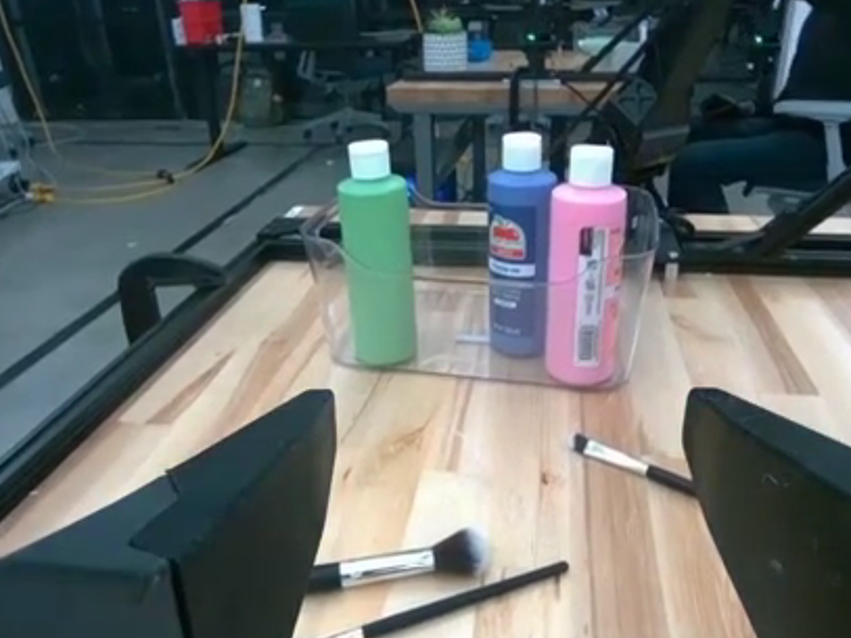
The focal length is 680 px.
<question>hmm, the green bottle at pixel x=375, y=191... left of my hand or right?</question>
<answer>Left, I think.</answer>
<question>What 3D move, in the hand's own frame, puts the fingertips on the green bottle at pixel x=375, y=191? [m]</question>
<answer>Move 0.070 meters to the left, 0.032 meters down and 0.363 meters forward.</answer>
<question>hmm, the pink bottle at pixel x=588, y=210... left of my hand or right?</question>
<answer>Right, I think.</answer>
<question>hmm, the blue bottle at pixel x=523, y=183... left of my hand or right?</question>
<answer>Right, I think.</answer>
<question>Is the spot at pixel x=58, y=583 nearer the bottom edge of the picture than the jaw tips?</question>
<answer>Yes.</answer>
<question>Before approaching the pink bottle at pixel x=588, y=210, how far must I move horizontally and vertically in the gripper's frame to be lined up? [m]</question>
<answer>To line the gripper up with the pink bottle at pixel x=588, y=210 in its own frame, it should move 0.068 meters to the right and 0.035 meters down.</answer>
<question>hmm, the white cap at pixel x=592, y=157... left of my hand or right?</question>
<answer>Right, I think.</answer>
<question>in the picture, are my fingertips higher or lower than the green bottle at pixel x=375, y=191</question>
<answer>In the picture, the fingertips appear lower than the green bottle at pixel x=375, y=191.</answer>
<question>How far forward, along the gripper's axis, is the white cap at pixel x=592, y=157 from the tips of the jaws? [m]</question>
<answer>0.338 meters more.</answer>
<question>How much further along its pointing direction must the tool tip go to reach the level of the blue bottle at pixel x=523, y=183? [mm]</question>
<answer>Roughly 354 millimeters ahead of the tips.</answer>
